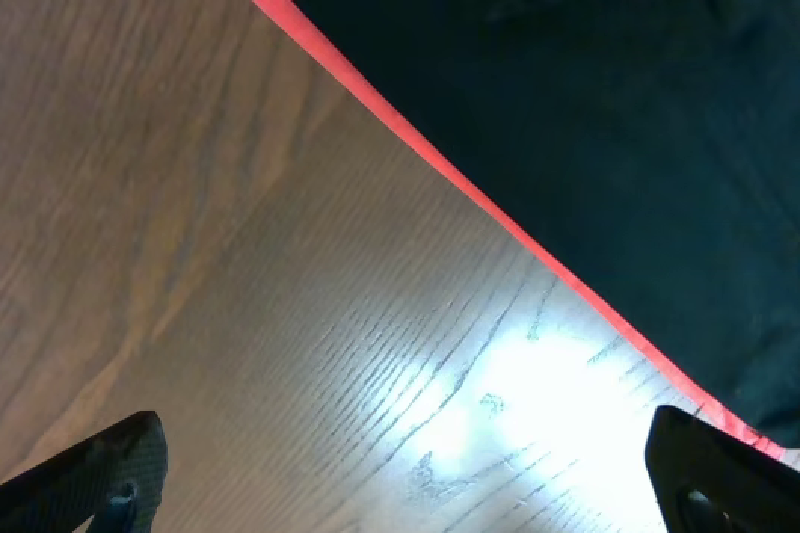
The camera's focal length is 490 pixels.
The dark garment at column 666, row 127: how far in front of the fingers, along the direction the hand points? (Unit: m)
0.199

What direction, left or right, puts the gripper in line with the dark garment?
right

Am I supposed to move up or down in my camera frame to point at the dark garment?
up

